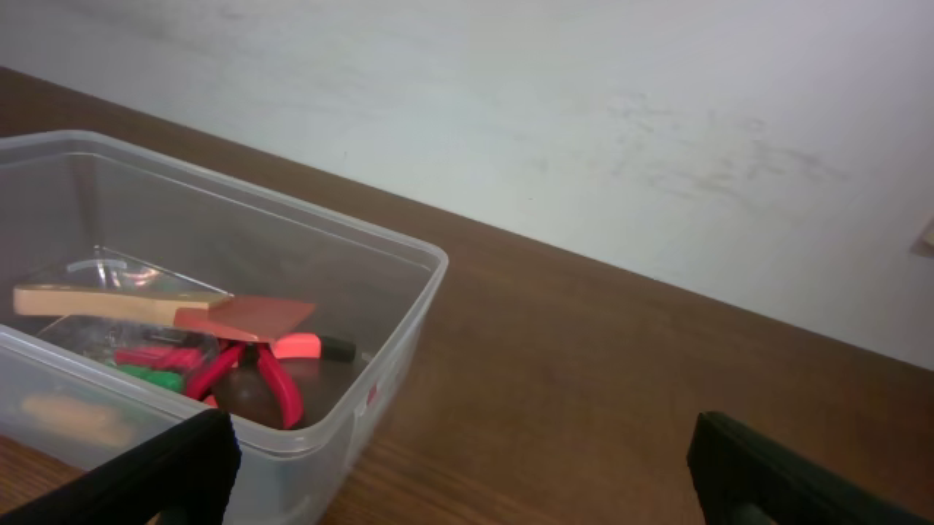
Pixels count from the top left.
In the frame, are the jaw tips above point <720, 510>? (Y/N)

Y

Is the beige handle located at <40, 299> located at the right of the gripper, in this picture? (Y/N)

N

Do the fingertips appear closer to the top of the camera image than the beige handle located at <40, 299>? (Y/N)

N

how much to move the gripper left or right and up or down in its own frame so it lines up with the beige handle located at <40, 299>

27.3 centimetres to the left / 7.7 centimetres down

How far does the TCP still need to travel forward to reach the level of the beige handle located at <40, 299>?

19.0 centimetres

